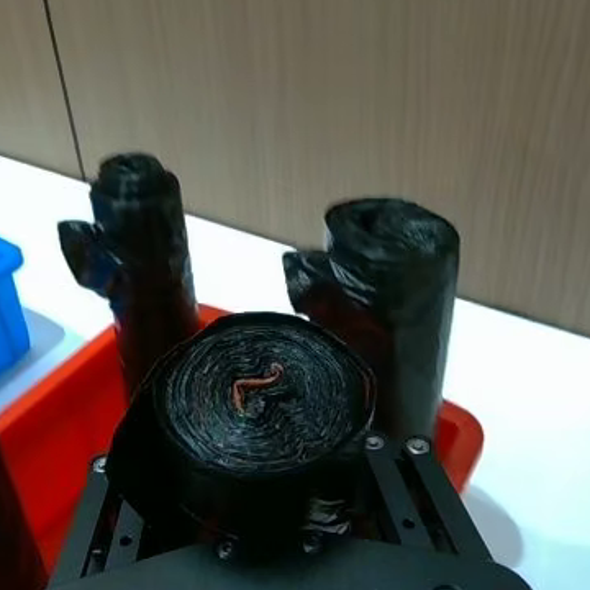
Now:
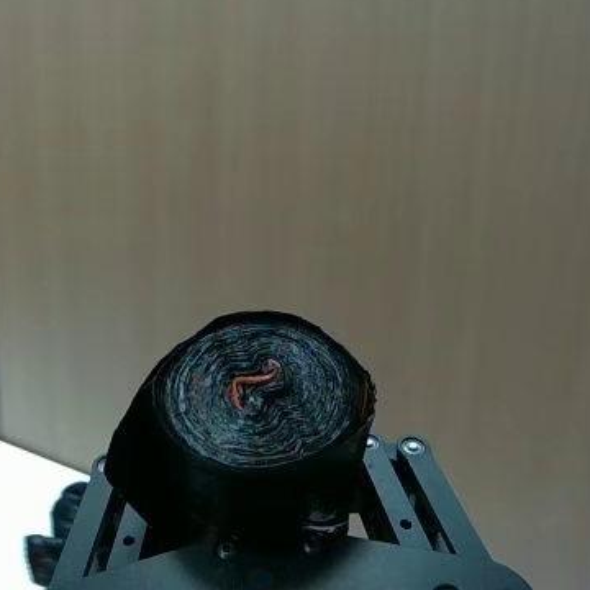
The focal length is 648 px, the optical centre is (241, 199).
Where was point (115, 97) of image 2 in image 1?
out of view
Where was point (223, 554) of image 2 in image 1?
on the gripper
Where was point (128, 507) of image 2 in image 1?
on the gripper
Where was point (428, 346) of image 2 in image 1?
out of view
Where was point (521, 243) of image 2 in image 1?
out of view
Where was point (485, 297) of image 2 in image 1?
out of view
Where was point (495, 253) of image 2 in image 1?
out of view
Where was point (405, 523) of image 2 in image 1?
on the gripper
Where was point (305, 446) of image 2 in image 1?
on the gripper
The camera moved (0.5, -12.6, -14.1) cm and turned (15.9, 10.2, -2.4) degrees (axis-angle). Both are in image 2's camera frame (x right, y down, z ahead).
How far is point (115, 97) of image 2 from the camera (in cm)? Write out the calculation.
In image 1: out of view, so can't triangulate
Depth ≈ 56.4 cm
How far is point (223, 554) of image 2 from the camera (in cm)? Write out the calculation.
In image 1: it moves with the camera, so can't triangulate
Depth ≈ 11.1 cm
